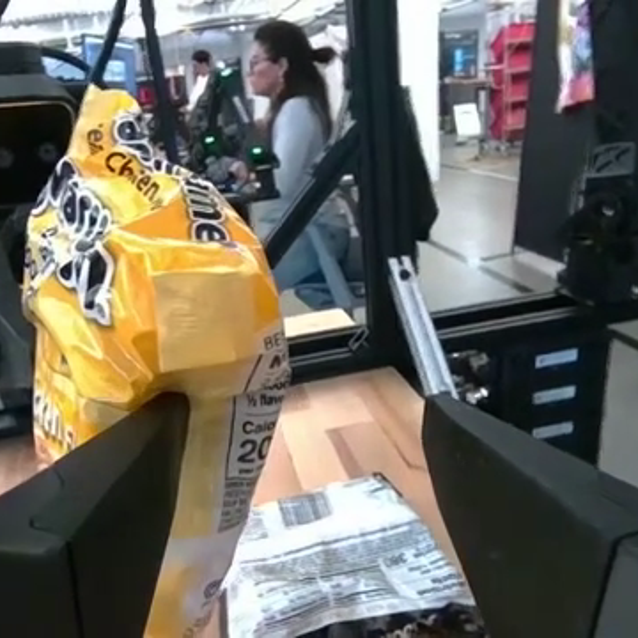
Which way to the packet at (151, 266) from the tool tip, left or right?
Left.

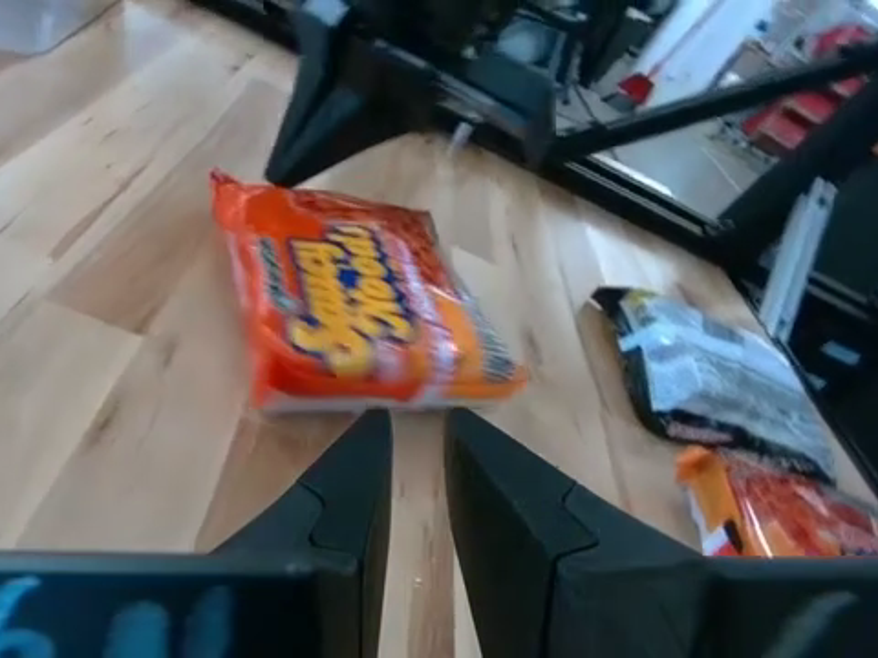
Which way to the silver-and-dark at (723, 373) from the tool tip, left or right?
Right.

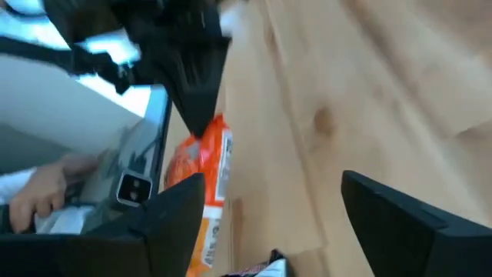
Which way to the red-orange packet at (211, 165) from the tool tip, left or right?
Left.

